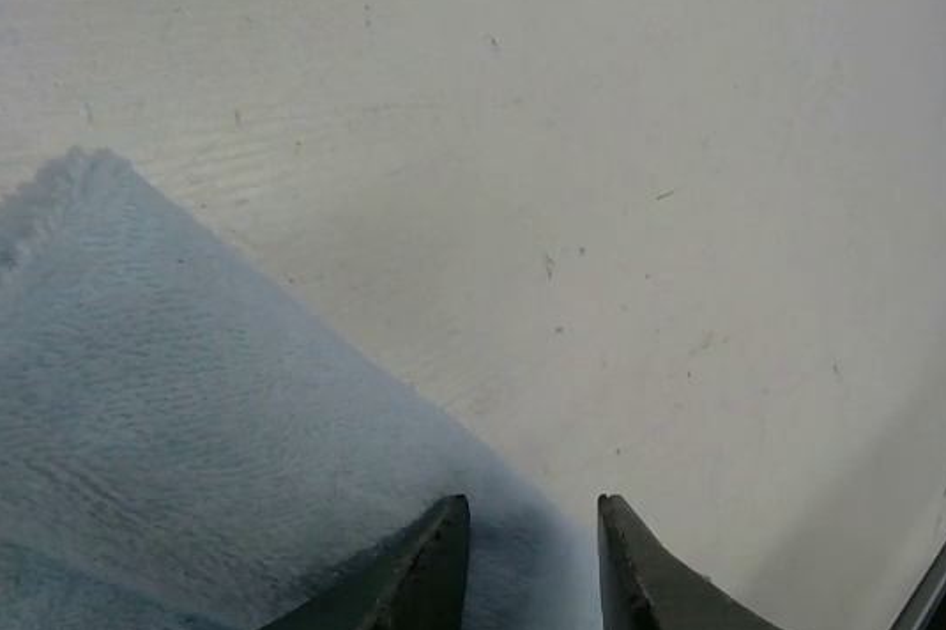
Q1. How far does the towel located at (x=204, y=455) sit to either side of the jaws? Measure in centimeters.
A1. 5.6 centimeters to the left

